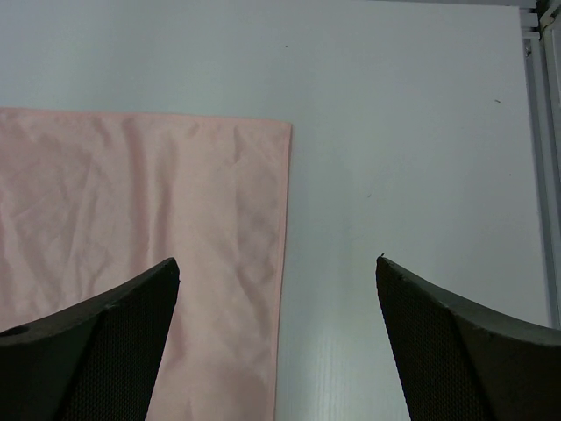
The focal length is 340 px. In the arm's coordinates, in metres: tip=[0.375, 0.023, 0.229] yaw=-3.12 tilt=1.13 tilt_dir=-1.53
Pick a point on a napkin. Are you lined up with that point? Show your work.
Napkin: pixel (132, 219)
Where the gripper would land if it went straight down: (285, 286)
Error right in the image ~ -0.166 m
Error up in the image ~ 0.073 m
Image right, in the arm's axes = (cos(yaw), sin(yaw)) = (cos(-3.12), sin(-3.12)) = (-1.000, -0.022)
Image up, in the arm's axes = (-sin(yaw), cos(yaw)) = (0.022, -1.000)
Move = error right * image right + error up * image up = -0.166 * (-1.000, -0.022) + 0.073 * (0.022, -1.000) = (0.168, -0.069) m
New position = tip + move = (0.375, 0.023) + (0.168, -0.069) = (0.543, -0.046) m
Length of the move = sqrt(0.168**2 + (-0.069)**2) = 0.182 m
Lined up (within 0.02 m)? 0.182 >= 0.02, so no
